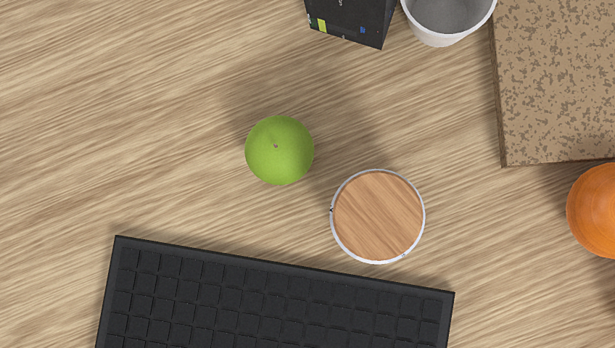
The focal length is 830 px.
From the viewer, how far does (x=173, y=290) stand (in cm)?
72.4

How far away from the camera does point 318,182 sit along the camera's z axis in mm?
741

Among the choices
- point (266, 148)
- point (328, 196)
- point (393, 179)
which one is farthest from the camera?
point (328, 196)

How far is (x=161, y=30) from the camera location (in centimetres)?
76.2

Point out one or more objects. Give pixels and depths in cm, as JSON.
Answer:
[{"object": "jar", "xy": [377, 216], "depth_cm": 61.1}]

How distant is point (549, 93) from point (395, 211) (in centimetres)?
19.4

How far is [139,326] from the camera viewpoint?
0.723 m

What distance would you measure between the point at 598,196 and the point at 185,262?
0.348m

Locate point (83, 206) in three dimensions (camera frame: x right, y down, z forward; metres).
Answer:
(-0.203, 0.029, 0.753)

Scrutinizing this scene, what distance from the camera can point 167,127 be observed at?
2.474 feet

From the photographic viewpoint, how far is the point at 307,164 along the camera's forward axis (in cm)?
70.5

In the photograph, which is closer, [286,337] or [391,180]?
[391,180]

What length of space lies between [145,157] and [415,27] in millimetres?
268

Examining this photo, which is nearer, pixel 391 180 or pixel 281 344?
pixel 391 180

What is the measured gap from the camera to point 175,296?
0.726 m

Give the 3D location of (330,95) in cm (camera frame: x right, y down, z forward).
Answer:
(2.0, -7.0, 74.7)

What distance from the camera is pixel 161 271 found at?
0.726 metres

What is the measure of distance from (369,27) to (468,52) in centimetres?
11.1
